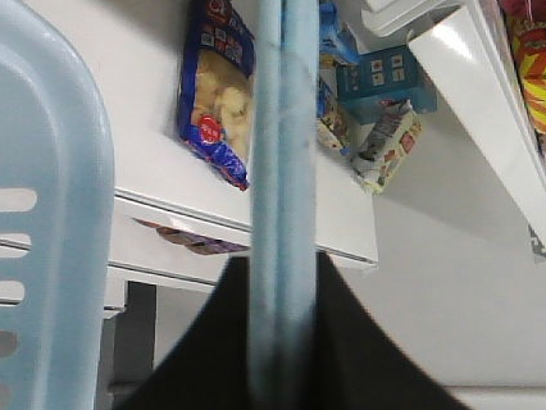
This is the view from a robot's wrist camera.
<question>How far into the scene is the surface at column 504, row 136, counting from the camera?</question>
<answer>43.1 centimetres</answer>
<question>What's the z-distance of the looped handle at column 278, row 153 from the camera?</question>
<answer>9.6 centimetres</answer>
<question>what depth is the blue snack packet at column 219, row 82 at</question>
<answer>64.9 centimetres</answer>
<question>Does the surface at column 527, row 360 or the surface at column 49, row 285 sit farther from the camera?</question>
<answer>the surface at column 527, row 360</answer>
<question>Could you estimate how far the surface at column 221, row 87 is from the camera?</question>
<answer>65.0 centimetres</answer>
